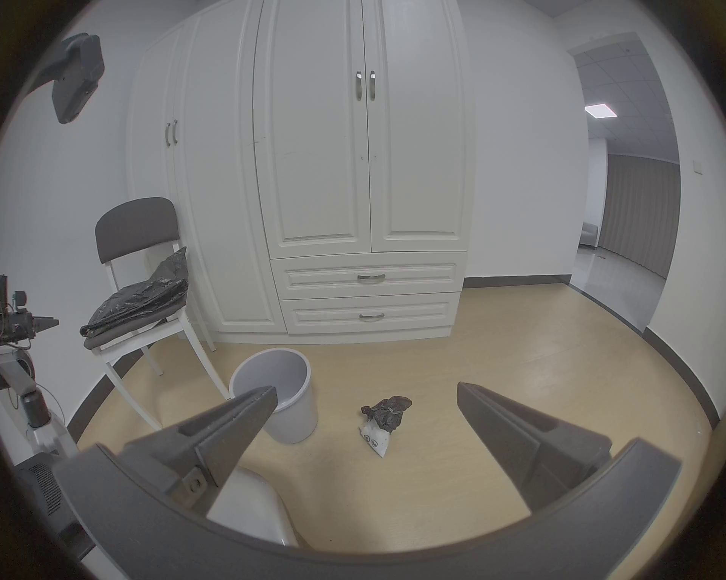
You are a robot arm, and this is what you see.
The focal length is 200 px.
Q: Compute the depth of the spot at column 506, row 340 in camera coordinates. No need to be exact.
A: 87cm from the camera.
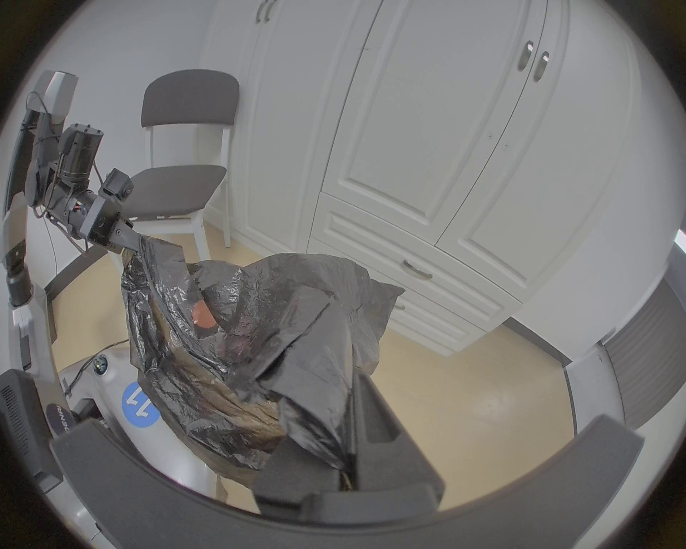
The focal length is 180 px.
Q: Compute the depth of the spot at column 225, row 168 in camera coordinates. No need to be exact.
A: 58cm from the camera.
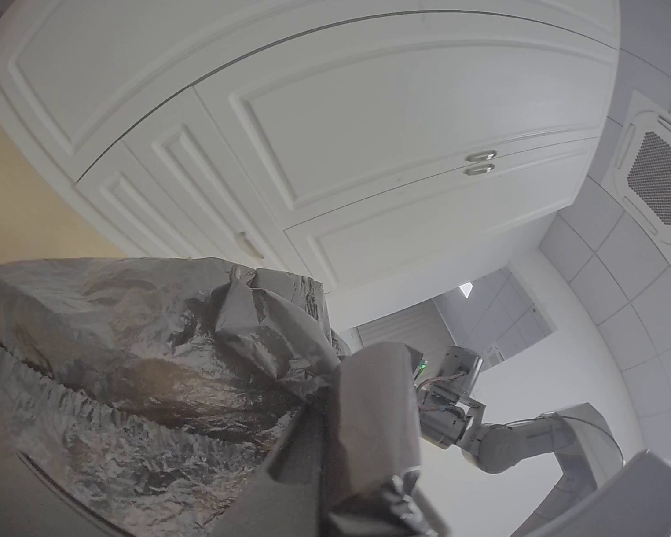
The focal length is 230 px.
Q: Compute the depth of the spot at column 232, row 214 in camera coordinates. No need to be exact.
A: 52cm from the camera.
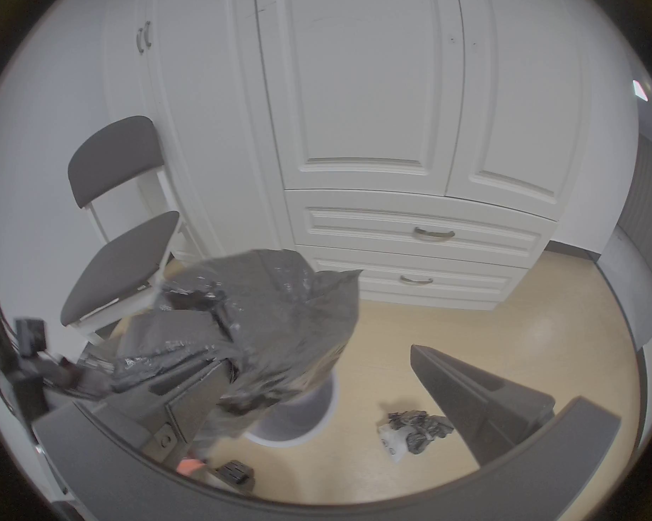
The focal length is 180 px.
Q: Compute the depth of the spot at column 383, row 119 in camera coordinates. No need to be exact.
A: 30cm from the camera.
